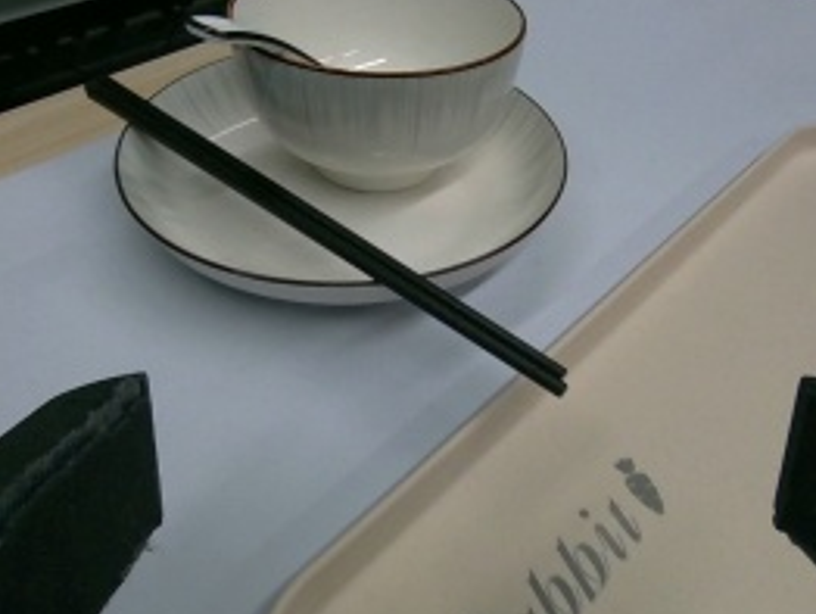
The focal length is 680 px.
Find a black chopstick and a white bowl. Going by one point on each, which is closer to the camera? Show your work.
Black chopstick: at (144, 116), depth ~ 26.8 cm
White bowl: at (378, 116), depth ~ 23.3 cm
Comparison: 23.3 < 26.8
Answer: white bowl
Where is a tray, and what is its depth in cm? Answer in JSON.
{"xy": [571, 587], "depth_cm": 18.7}
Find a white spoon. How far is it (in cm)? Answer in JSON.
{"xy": [207, 26], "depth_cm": 20.4}
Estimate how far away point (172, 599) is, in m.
0.183
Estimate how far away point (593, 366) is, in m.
0.240
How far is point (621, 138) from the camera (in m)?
0.350
